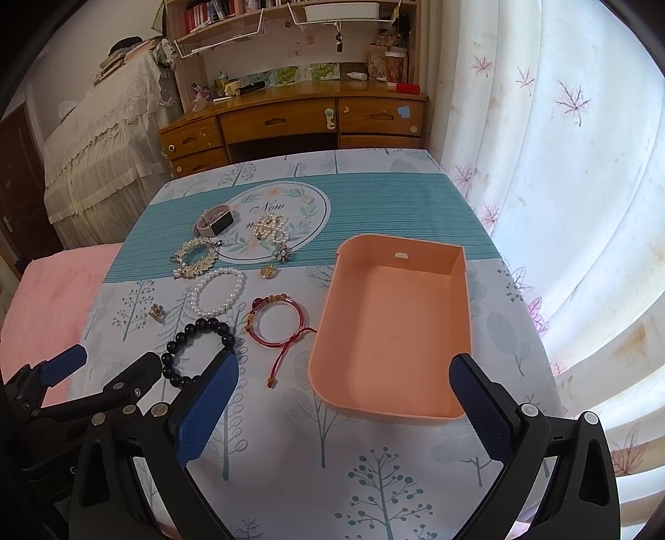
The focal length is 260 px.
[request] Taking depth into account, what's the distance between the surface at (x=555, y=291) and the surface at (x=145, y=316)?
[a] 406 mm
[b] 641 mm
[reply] b
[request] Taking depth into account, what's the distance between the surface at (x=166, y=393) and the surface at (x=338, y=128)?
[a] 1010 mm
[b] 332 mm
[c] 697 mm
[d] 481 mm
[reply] a
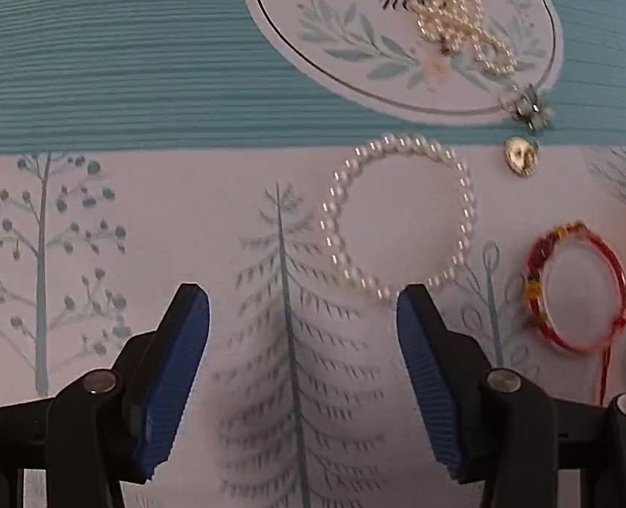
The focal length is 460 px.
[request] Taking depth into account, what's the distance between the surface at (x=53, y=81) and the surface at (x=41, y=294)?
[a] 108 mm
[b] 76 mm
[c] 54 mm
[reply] a
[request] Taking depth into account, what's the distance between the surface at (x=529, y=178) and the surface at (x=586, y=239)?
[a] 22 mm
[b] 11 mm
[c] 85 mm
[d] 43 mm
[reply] d
